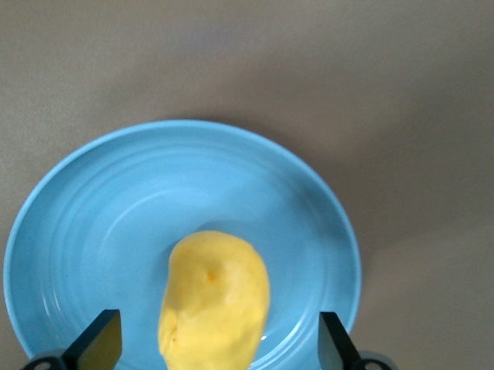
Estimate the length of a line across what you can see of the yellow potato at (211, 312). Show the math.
Actual size ≈ 5.4 cm
Edge pixels: (163, 304), (264, 321)
Apparent size = √((264 − 163)² + (321 − 304)²) = 102 px
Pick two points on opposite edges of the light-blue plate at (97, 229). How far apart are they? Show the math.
Actual size ≈ 19.0 cm
Edge pixels: (4, 261), (358, 261)
Apparent size = 358 − 4 = 354 px
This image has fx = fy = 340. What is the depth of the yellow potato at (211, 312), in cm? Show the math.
Depth = focal length × actual size / apparent size = 340 × 5.4 / 102 = 18.0 cm
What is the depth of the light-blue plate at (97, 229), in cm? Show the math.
Depth = focal length × actual size / apparent size = 340 × 19.0 / 354 = 18.2 cm
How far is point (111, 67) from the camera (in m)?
0.177
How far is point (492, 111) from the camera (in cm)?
19.4
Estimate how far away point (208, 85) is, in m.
0.182
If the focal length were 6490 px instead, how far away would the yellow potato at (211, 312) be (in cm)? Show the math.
Depth = focal length × actual size / apparent size = 6490 × 5.4 / 102 = 343.6 cm
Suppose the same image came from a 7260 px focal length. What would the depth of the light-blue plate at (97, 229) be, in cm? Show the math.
Depth = focal length × actual size / apparent size = 7260 × 19.0 / 354 = 389.7 cm
